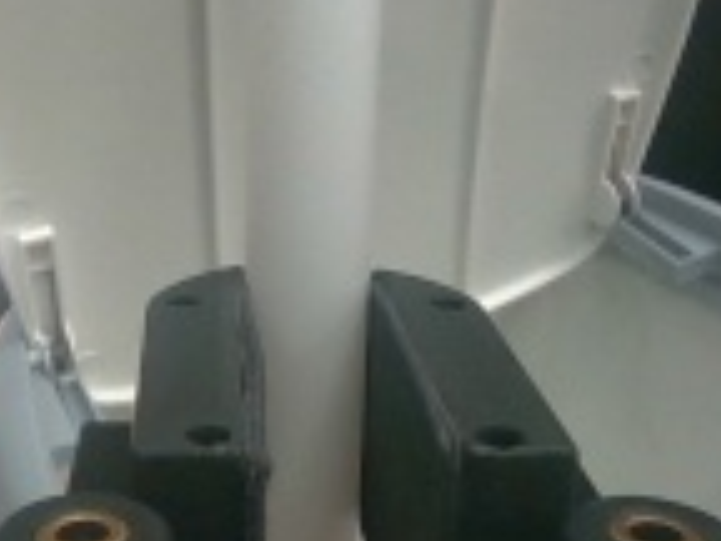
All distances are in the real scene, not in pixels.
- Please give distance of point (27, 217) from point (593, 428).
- 6.8 inches
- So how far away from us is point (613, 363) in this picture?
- 11.9 inches
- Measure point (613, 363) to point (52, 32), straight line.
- 7.0 inches
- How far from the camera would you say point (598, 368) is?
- 12.0 inches
